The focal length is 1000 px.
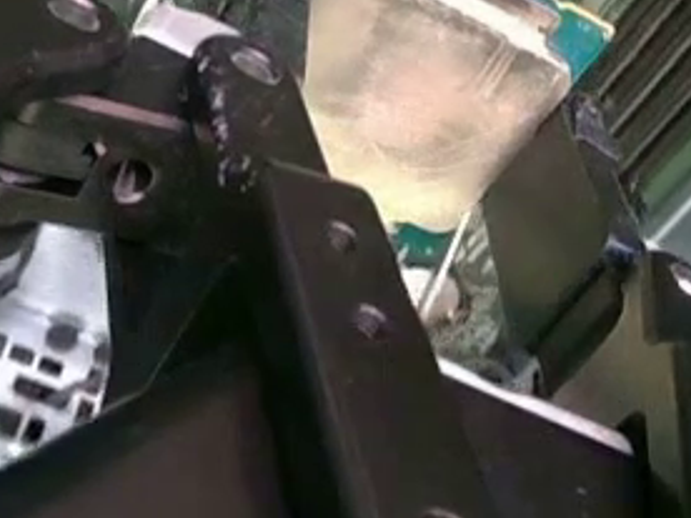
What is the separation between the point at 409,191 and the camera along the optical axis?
160 millimetres

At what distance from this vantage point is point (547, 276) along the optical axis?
0.136 meters

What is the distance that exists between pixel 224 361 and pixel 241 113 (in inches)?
1.27

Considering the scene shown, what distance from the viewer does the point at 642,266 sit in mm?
122

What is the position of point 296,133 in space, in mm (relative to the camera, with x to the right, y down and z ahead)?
(-5, -13, 104)

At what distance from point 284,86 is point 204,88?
0.010 meters

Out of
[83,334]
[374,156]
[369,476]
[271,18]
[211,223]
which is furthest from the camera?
[83,334]

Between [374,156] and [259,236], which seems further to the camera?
[374,156]

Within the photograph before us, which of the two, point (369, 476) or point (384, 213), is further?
point (384, 213)

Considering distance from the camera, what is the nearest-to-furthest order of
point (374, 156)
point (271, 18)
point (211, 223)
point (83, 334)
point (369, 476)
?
point (369, 476)
point (211, 223)
point (271, 18)
point (374, 156)
point (83, 334)

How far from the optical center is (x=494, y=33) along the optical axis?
0.139m

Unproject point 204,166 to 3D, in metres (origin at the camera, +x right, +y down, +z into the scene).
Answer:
(-0.015, -0.010, 0.103)

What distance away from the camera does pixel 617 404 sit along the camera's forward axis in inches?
4.16

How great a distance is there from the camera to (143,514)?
0.213ft

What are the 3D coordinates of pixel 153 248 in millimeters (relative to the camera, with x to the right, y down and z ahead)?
(-21, -1, 109)

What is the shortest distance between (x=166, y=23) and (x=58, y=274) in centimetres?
21.6

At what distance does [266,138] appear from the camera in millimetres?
101

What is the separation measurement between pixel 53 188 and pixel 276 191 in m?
0.028

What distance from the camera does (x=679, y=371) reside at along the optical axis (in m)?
0.099

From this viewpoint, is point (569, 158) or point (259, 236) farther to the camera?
point (569, 158)

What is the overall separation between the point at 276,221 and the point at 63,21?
1.37 inches

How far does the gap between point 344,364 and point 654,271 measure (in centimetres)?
5.9

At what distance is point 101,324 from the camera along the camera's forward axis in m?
0.338
